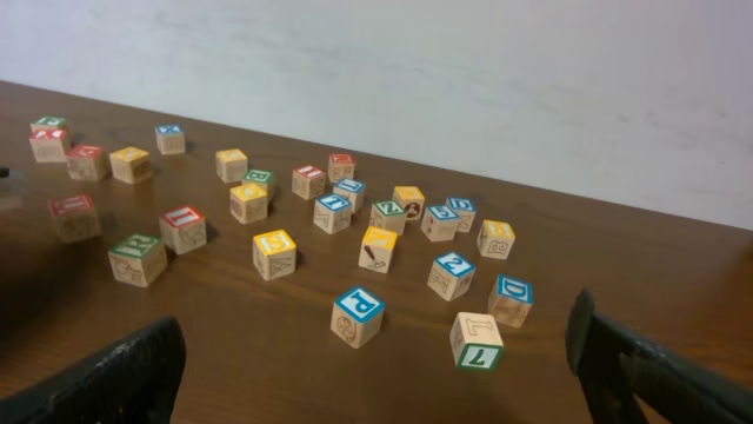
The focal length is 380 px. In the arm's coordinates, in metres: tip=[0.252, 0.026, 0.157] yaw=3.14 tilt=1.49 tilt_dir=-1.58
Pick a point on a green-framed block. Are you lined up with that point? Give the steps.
Green-framed block: at (478, 342)
Spot straight below the gripper: below the picture
Gap right in the picture ≈ 0.097 m
Gap up in the picture ≈ 0.135 m
Picture right, in the arm's axes = (cos(yaw), sin(yaw)) = (cos(3.14), sin(3.14)) = (-1.000, 0.002)
Picture up, in the arm's axes = (-sin(yaw), cos(yaw)) = (-0.002, -1.000)
Move = gap right × picture right + gap up × picture up = 0.097 × (-1.000, 0.002) + 0.135 × (-0.002, -1.000) = (-0.097, -0.135) m
New position = tip + move = (0.252, 0.026) + (-0.097, -0.135) = (0.155, -0.109) m
Distance to move = √((-0.097)² + (-0.135)²) = 0.166 m
Lined up (within 0.02 m)? 0.166 ≥ 0.02, so no
